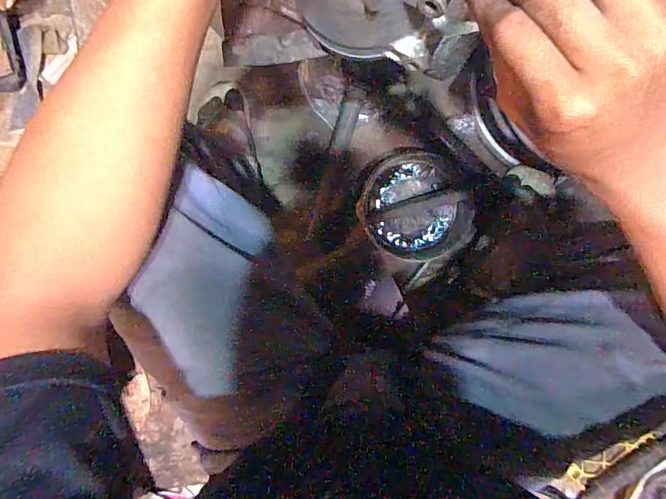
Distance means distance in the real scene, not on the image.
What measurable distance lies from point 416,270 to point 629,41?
2.093 feet

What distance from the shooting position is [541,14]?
18.5 cm

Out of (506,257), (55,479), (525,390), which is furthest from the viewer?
(506,257)

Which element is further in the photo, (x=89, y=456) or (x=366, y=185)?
(x=366, y=185)

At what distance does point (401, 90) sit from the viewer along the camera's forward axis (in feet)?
2.394

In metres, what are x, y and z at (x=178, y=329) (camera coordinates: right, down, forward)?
(-0.129, 0.067, 0.346)

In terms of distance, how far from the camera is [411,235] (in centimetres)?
80.1

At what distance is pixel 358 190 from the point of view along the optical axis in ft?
2.574

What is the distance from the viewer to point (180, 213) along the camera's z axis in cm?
32.0

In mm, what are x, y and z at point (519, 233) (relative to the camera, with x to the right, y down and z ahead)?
(334, -29, 744)

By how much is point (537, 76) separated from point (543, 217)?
1.941 feet

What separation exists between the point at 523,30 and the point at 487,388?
1.215 feet

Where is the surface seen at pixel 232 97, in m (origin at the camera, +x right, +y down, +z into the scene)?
(-0.181, -0.275, 0.753)

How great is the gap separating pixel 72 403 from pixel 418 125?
0.674 meters

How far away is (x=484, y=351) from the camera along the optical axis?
0.463 meters

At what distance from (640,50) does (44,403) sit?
33.6cm

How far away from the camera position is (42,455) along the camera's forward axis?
0.217 metres

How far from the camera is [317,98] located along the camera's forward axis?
0.766 meters

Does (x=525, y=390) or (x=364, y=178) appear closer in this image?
(x=525, y=390)

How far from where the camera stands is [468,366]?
1.542ft

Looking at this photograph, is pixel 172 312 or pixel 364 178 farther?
pixel 364 178

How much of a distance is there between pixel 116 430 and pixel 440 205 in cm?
65.4

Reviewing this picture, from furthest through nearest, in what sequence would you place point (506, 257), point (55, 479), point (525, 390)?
point (506, 257)
point (525, 390)
point (55, 479)
